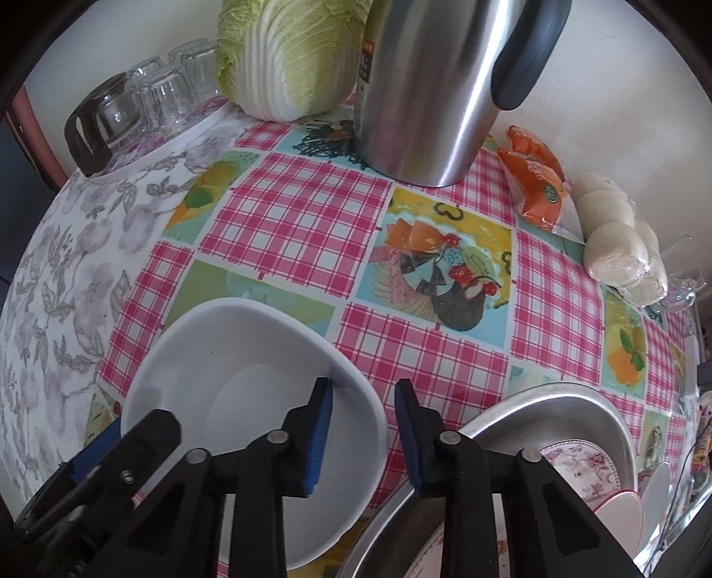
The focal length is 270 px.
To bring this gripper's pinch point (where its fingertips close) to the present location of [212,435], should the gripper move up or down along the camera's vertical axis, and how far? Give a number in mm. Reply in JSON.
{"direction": "down", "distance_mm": 39}

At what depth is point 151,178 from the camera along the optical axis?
7.88 inches

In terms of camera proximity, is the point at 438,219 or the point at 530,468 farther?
the point at 438,219

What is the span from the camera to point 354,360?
0.544 ft

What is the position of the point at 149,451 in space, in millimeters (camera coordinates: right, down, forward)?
(-79, 51, 69)

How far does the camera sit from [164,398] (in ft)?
0.340

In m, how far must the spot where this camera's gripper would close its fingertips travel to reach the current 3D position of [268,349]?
0.054

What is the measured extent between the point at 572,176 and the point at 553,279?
27.9 centimetres

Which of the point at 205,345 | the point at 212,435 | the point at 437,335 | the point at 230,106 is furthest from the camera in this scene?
the point at 230,106

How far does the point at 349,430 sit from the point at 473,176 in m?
0.263

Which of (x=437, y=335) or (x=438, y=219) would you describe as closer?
(x=437, y=335)

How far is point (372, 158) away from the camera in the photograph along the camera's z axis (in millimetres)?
216

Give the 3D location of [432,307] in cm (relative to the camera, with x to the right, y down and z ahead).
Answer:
(4.9, -0.4, 18.1)

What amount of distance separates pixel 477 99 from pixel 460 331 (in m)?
0.174

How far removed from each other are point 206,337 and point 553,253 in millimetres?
290

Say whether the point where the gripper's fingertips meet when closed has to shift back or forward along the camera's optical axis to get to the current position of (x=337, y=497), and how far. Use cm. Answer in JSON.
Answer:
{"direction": "back", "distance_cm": 3.1}

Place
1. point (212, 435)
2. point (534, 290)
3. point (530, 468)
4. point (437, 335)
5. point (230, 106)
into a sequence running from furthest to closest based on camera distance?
point (230, 106) → point (534, 290) → point (437, 335) → point (212, 435) → point (530, 468)

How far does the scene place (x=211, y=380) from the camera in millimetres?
138

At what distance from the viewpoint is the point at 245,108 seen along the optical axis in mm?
204

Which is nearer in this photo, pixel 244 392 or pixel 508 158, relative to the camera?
pixel 244 392

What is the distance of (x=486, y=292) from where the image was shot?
0.629ft

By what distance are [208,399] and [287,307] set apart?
7.8 cm

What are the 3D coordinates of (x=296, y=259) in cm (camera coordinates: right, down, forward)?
(-4.4, -3.7, 18.2)

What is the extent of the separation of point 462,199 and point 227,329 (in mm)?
220

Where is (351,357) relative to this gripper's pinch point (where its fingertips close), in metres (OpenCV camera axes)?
(-0.007, -0.009, 0.037)

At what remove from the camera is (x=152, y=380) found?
95 mm

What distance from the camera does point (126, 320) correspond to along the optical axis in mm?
153
